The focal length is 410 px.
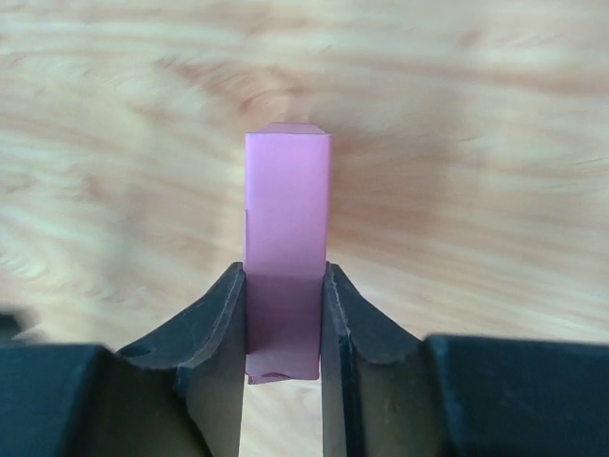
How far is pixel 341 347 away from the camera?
7.8 cm

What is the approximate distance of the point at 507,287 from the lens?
22.0cm

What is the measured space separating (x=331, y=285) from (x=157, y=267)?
230 millimetres

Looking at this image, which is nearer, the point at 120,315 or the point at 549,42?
the point at 549,42

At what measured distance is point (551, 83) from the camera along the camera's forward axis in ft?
0.686

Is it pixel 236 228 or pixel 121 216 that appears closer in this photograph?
pixel 236 228

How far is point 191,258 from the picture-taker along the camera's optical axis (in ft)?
0.980

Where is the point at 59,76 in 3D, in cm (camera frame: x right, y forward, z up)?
(-21.9, 34.9, 13.5)

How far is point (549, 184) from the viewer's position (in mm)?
211

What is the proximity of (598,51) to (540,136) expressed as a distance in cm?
4.5

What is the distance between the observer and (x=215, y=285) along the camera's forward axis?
118 millimetres

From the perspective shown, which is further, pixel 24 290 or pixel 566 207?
pixel 24 290

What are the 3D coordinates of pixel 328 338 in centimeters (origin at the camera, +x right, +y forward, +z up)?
(0.5, 9.1, -2.4)

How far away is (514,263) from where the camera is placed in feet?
0.716

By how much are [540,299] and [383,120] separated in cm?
12.7

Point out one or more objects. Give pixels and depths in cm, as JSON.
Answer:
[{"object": "pink box", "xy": [287, 201], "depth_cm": 12.3}]

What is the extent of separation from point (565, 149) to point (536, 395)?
21.5 cm

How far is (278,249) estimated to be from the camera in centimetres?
12.6
